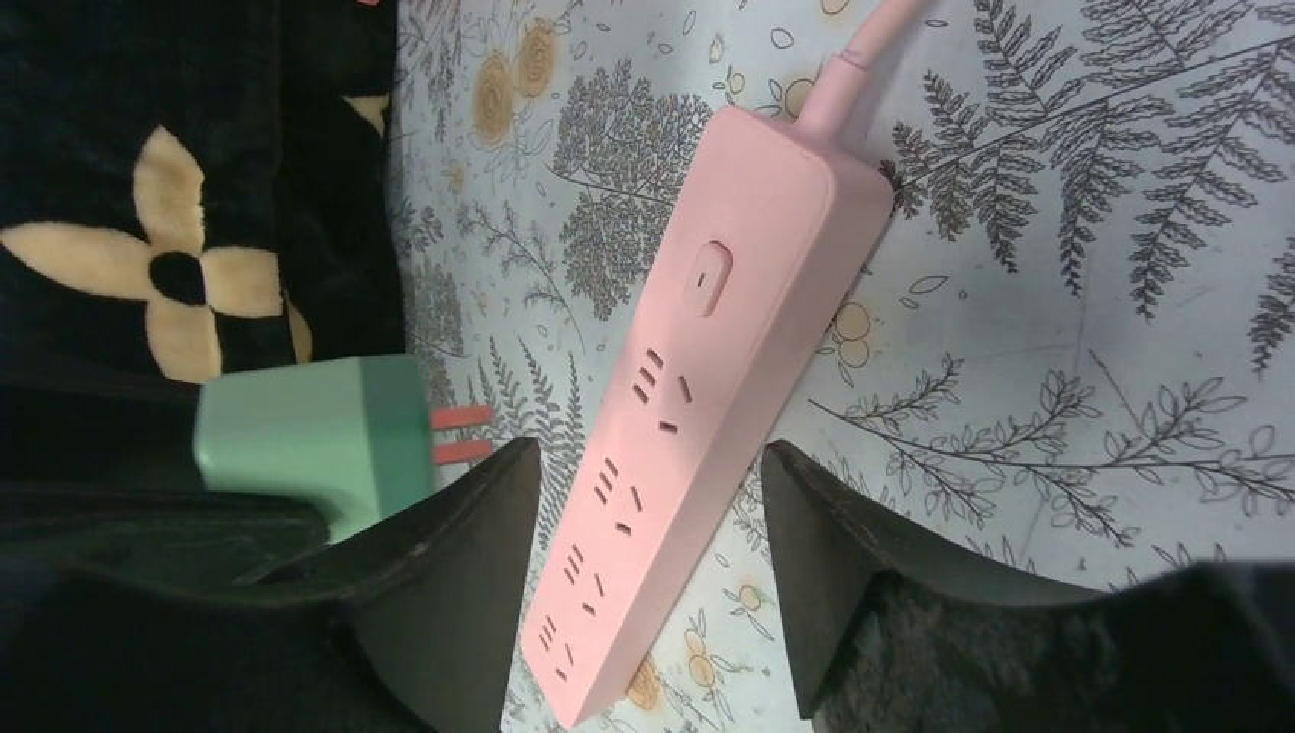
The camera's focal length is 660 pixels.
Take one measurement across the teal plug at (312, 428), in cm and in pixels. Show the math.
Physical size ~ 3.5 cm
Edge pixels: (304, 364), (324, 516)
Size in the image = sqrt((324 - 304)**2 + (516 - 364)**2) = 153 px
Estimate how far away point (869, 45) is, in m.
0.140
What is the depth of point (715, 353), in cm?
16.5
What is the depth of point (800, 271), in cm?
14.4
